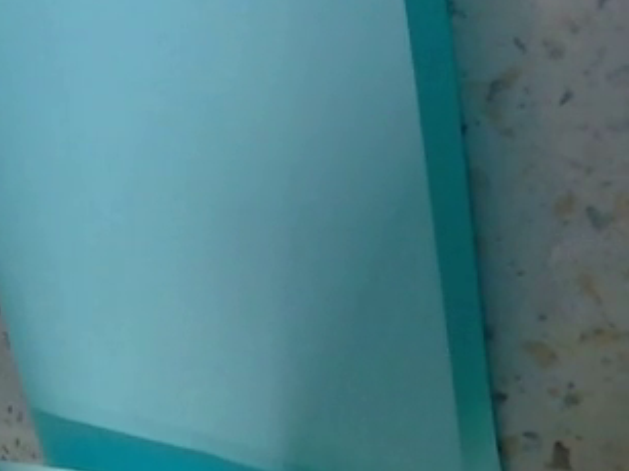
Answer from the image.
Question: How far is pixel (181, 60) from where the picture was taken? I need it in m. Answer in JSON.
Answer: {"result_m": 0.100}

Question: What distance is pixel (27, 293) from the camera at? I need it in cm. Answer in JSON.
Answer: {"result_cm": 13.5}

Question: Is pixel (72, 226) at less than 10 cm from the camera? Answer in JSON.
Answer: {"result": false}

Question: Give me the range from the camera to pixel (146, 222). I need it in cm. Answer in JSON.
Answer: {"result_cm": 11.0}

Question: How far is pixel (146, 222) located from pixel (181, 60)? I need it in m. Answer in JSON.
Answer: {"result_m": 0.023}

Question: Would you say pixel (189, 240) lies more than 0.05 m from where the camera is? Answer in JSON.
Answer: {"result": true}

